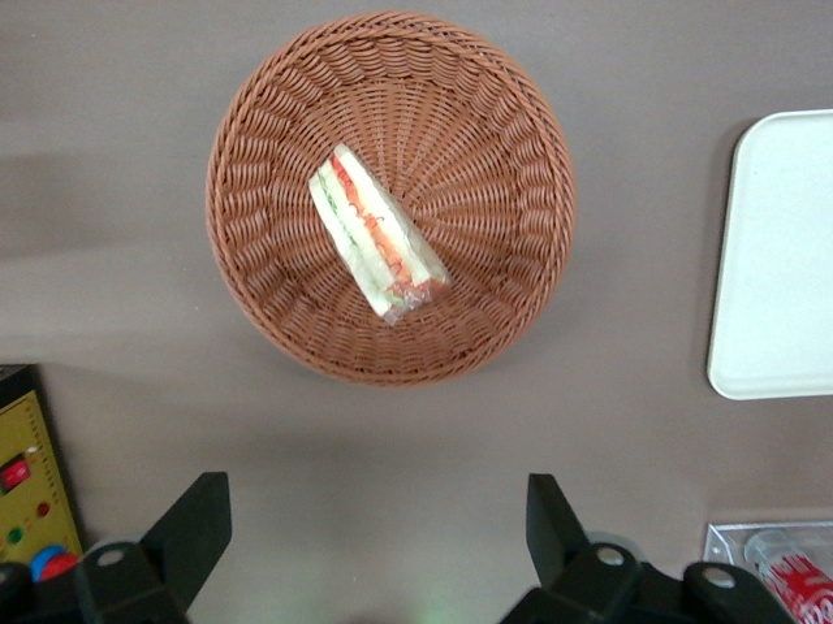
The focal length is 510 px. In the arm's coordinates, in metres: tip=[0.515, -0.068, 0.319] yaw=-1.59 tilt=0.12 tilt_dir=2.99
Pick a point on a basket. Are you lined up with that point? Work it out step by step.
Basket: pixel (260, 195)
Where the gripper would land: (404, 320)
Offset right in the image ≈ -0.127 m
Offset up in the image ≈ 0.079 m
Image right, in the arm's axes = (cos(yaw), sin(yaw)) = (cos(-1.59), sin(-1.59)) = (-0.019, -1.000)
Image up, in the arm's axes = (-sin(yaw), cos(yaw)) = (1.000, -0.019)
Move = offset right * image right + offset up * image up = -0.127 * (-0.019, -1.000) + 0.079 * (1.000, -0.019) = (0.081, 0.125) m
Target = tip + move = (0.515, -0.068) + (0.081, 0.125) = (0.596, 0.057) m
Length of the move = sqrt(0.081^2 + 0.125^2) = 0.149 m
Lined up (within 0.02 m)? 0.149 >= 0.02, so no
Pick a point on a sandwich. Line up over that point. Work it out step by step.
Sandwich: pixel (378, 234)
Where the gripper would land: (404, 320)
Offset right in the image ≈ -0.019 m
Offset up in the image ≈ 0.054 m
Image right, in the arm's axes = (cos(yaw), sin(yaw)) = (cos(-1.59), sin(-1.59)) = (-0.019, -1.000)
Image up, in the arm's axes = (-sin(yaw), cos(yaw)) = (1.000, -0.019)
Move = offset right * image right + offset up * image up = -0.019 * (-0.019, -1.000) + 0.054 * (1.000, -0.019) = (0.054, 0.018) m
Target = tip + move = (0.515, -0.068) + (0.054, 0.018) = (0.569, -0.050) m
Length of the move = sqrt(0.054^2 + 0.018^2) = 0.057 m
Lined up before the move (within 0.02 m)? 0.057 >= 0.02, so no
